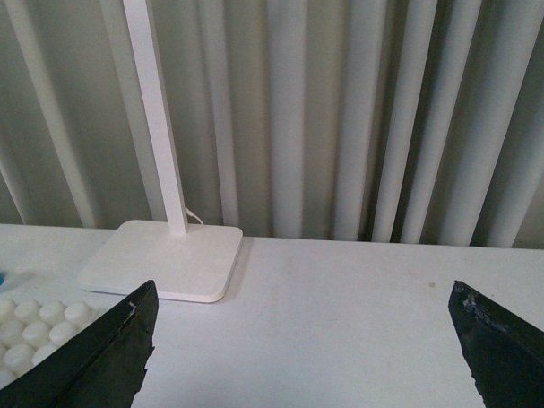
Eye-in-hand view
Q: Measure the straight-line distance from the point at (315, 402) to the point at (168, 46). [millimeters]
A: 481 millimeters.
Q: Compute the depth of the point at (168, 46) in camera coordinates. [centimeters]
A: 50 centimeters.
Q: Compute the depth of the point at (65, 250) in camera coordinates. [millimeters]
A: 535 millimeters.
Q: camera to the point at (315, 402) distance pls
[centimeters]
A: 33 centimeters.
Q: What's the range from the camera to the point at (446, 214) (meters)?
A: 0.55 meters.
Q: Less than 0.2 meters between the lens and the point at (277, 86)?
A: Nope.
